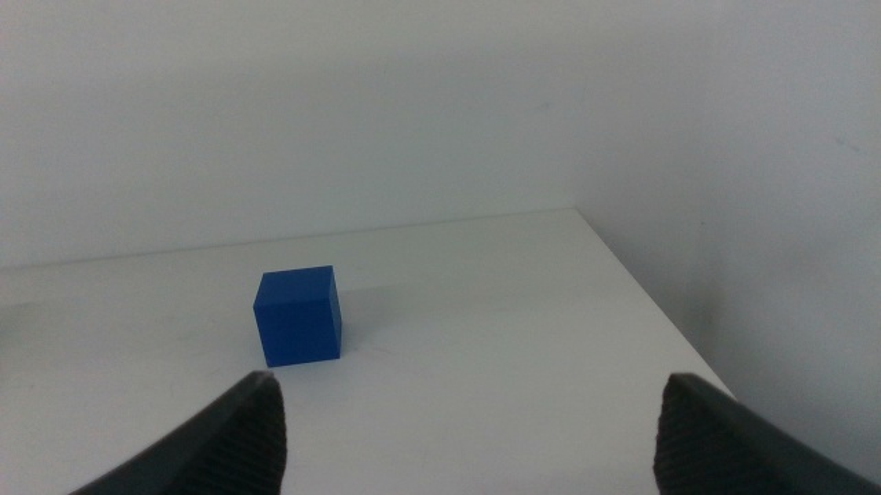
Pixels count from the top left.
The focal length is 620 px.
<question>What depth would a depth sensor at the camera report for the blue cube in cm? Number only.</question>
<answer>43.1</answer>
